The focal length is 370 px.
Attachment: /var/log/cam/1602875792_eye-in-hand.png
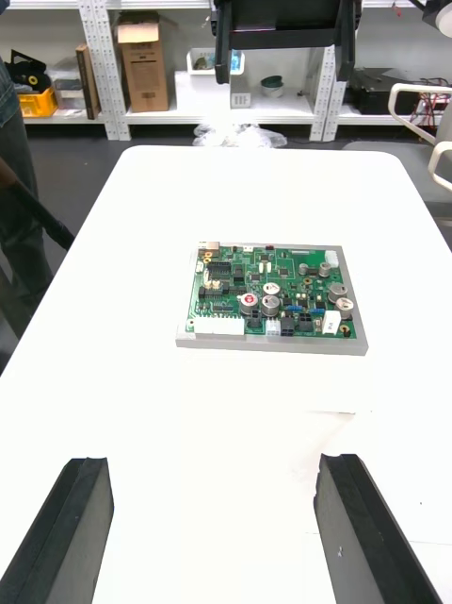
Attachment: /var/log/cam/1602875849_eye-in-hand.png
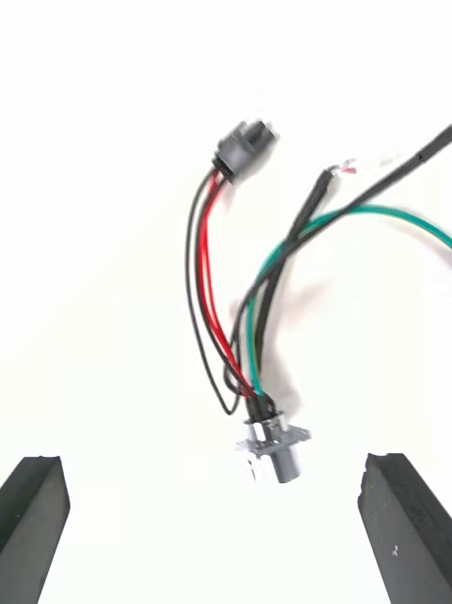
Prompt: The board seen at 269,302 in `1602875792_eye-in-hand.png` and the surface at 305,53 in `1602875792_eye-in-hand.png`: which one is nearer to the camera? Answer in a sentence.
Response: Of the surface at 305,53 in `1602875792_eye-in-hand.png` and the board seen at 269,302 in `1602875792_eye-in-hand.png`, the one nearer the lens is the board seen at 269,302 in `1602875792_eye-in-hand.png`.

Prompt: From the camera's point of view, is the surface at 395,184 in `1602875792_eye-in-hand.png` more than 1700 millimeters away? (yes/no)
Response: no

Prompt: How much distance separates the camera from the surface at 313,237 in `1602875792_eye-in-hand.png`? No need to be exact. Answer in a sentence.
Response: The surface at 313,237 in `1602875792_eye-in-hand.png` lies at roughly 740 millimeters from the camera.

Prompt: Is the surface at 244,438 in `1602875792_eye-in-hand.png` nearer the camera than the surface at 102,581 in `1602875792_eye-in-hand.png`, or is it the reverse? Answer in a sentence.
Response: From the camera's viewpoint, the closer of the surface at 244,438 in `1602875792_eye-in-hand.png` and the surface at 102,581 in `1602875792_eye-in-hand.png` is the surface at 102,581 in `1602875792_eye-in-hand.png`.

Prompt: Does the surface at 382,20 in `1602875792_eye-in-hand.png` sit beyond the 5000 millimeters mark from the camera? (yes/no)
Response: no

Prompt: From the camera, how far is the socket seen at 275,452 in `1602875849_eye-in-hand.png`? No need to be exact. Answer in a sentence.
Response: The camera depth at the socket seen at 275,452 in `1602875849_eye-in-hand.png` is 171 millimeters.

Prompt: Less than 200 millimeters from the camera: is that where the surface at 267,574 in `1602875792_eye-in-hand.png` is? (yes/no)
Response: no

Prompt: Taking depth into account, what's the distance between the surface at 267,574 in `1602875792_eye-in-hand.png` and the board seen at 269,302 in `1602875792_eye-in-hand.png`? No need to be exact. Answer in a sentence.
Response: The straight-line distance between the surface at 267,574 in `1602875792_eye-in-hand.png` and the board seen at 269,302 in `1602875792_eye-in-hand.png` is 270 millimeters.

